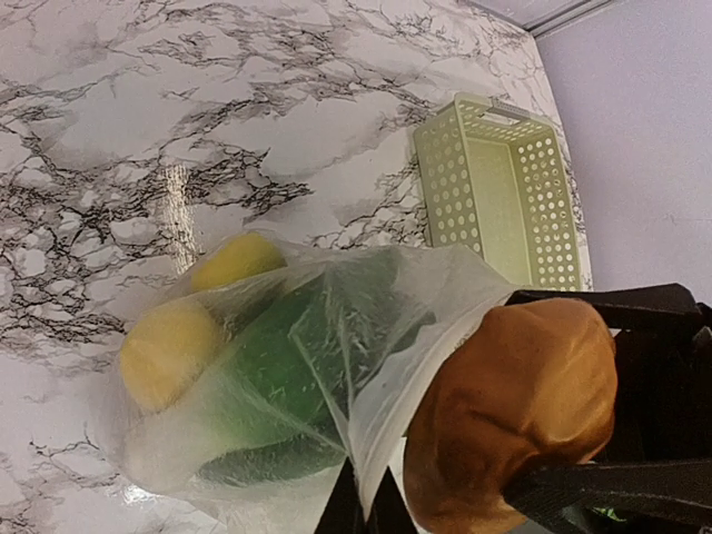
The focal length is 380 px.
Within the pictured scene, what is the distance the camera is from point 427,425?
0.323ft

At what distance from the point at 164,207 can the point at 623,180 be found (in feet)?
2.41

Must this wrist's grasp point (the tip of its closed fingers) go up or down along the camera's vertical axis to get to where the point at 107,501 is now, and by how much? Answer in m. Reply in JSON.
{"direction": "down", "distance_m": 0.137}

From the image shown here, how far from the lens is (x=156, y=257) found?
0.884 feet

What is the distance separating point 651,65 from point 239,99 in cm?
70.0

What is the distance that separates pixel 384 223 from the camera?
1.267 ft

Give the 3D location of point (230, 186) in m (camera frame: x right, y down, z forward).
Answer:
(-0.114, -0.076, 0.305)

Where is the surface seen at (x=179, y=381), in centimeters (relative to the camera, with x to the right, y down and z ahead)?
(-11.1, 6.4, 20.3)

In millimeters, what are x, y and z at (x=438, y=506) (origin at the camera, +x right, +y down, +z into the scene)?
(23, 69, 96)

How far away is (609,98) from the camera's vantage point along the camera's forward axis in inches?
22.15

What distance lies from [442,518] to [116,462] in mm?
277

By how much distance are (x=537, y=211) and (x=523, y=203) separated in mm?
27

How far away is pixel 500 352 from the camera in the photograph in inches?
3.65

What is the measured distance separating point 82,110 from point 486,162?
473 millimetres

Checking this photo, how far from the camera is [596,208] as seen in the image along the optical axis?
25.22 inches

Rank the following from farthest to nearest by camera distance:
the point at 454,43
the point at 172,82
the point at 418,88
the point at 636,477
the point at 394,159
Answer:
the point at 454,43 → the point at 418,88 → the point at 394,159 → the point at 172,82 → the point at 636,477

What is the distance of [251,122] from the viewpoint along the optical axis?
31.6 centimetres

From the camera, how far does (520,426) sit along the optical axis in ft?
0.26

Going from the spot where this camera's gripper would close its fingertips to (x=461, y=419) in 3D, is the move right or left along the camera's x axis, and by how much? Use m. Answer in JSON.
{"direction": "right", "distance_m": 0.025}

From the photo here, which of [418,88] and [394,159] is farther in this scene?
[418,88]

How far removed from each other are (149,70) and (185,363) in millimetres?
257

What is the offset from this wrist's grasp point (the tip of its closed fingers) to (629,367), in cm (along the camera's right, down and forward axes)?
(10.0, -1.8, 2.2)

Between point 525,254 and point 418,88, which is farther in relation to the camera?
point 525,254

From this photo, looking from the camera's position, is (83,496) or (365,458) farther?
(83,496)

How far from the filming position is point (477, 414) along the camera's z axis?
90mm

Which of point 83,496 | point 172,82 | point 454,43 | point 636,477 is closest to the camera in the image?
point 636,477

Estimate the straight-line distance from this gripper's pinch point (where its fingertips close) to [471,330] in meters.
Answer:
0.05
